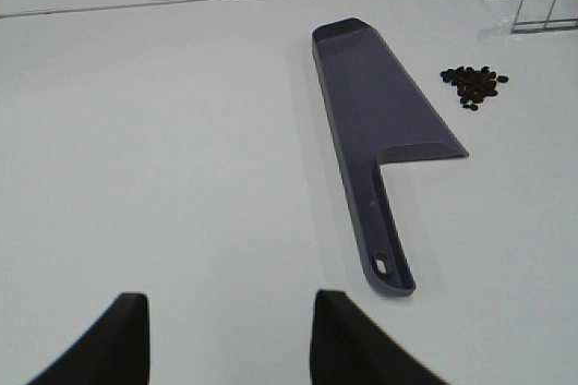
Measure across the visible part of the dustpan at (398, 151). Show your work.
True size ≈ 11.6 cm
Endpoints: (339, 166), (456, 138)
Apparent size = sqrt((456 - 339)^2 + (166 - 138)^2) = 120 px
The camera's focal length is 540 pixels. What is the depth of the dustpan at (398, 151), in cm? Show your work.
Distance from the camera = focal length * true size / apparent size = 540 * 11.6 / 120 = 52.2 cm
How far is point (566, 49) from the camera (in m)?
0.593
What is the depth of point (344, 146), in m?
0.509
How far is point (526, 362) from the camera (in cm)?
36.8
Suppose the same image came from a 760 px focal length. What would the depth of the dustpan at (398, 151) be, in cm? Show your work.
Distance from the camera = focal length * true size / apparent size = 760 * 11.6 / 120 = 73.5 cm
